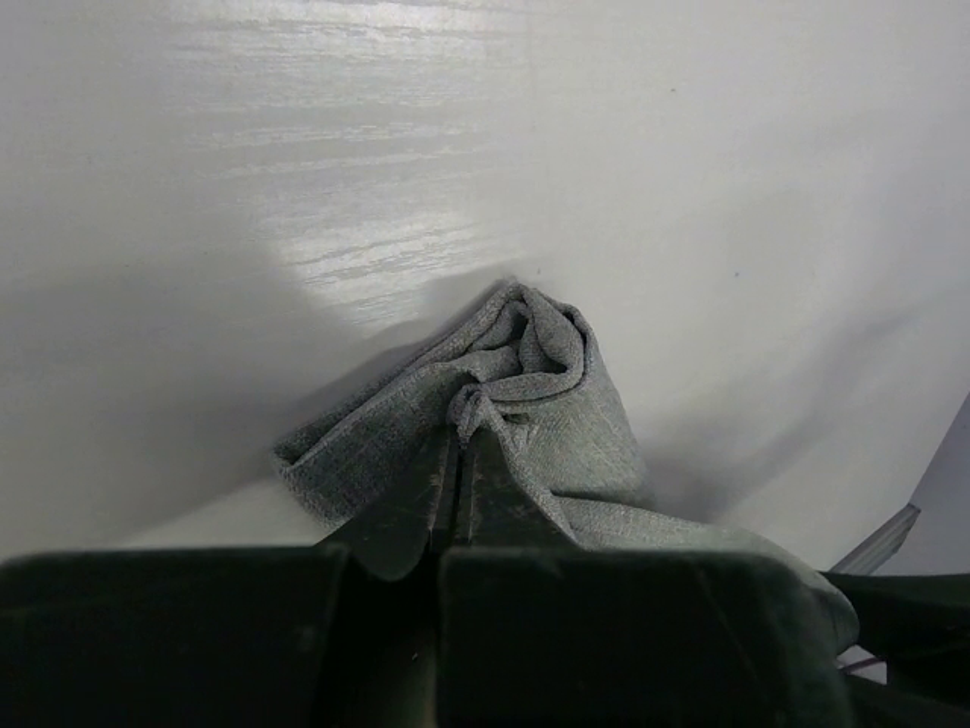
The distance separating the grey cloth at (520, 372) from the fingertips is 2.2 centimetres.
